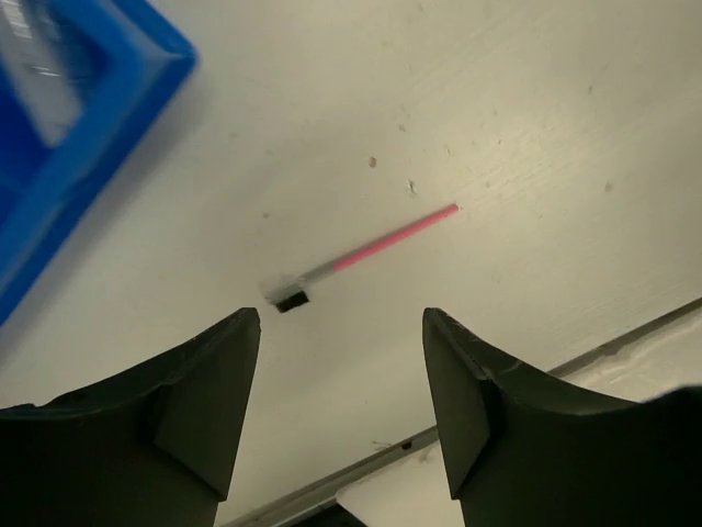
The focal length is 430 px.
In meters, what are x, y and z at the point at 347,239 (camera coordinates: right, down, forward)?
(-0.004, -0.018, 0.264)

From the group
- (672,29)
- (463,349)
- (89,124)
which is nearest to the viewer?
(463,349)

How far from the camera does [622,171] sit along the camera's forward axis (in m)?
0.250

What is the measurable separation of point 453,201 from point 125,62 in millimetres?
179

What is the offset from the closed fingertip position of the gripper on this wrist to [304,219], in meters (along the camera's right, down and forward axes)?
(-0.024, -0.047, 0.108)

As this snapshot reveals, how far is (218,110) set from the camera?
0.743 ft

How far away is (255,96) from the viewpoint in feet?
0.735

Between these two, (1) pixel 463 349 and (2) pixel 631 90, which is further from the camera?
(2) pixel 631 90

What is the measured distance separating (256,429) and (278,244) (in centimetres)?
16.3

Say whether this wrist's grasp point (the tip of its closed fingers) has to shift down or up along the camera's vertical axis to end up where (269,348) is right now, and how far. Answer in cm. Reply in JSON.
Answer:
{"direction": "down", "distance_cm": 3.9}

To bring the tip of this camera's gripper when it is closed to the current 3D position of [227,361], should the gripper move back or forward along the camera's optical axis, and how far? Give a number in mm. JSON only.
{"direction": "back", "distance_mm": 34}

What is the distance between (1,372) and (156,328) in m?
0.123

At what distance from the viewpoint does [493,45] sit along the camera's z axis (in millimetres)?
217

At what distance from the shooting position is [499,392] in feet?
0.245

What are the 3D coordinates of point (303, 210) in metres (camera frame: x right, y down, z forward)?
(-0.030, -0.035, 0.254)

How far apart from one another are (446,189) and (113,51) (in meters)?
0.176

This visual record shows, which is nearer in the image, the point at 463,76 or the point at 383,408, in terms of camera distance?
the point at 463,76

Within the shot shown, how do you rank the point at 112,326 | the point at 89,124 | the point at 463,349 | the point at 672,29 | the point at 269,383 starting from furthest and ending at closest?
the point at 269,383 > the point at 112,326 > the point at 672,29 > the point at 89,124 > the point at 463,349

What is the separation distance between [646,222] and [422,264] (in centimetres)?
14.2

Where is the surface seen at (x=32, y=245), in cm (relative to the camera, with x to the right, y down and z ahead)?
(-13.3, -1.0, 17.6)

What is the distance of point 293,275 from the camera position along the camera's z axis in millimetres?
275

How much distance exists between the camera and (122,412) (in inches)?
2.56

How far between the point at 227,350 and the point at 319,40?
16.9 cm

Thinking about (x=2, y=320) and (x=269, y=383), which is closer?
(x=2, y=320)

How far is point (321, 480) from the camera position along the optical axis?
37.0 cm

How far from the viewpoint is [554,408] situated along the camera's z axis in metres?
0.061

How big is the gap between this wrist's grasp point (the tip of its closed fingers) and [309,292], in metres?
0.133
